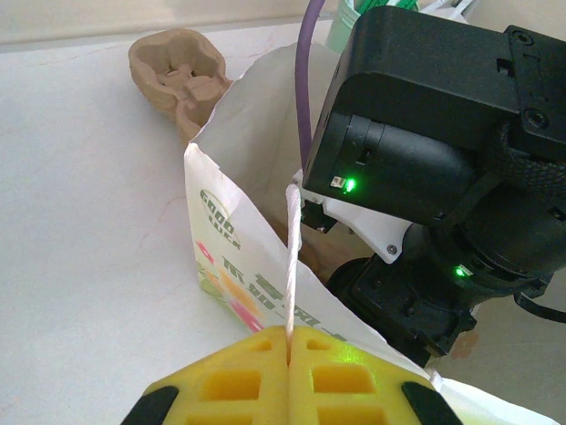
Is the point at (x=164, y=246) at less than 39 inches from the camera? (Y/N)
=> Y
At what distance from the camera does the point at (x=86, y=309) appear? A rough figure will do. Reply in plain English.
=> Relative to the camera, the point at (x=86, y=309) sits at a depth of 14 inches.
What's the distance from my viewpoint to the point at (x=468, y=113)? A rough figure will do. Reply in plain English.
=> The distance from the camera to the point at (x=468, y=113) is 4 inches.
From the camera's point of view, which is nearer: the point at (x=310, y=230) or the point at (x=329, y=200)? Reply in plain English.
=> Depth-wise, of the point at (x=310, y=230) and the point at (x=329, y=200), the nearer is the point at (x=329, y=200).
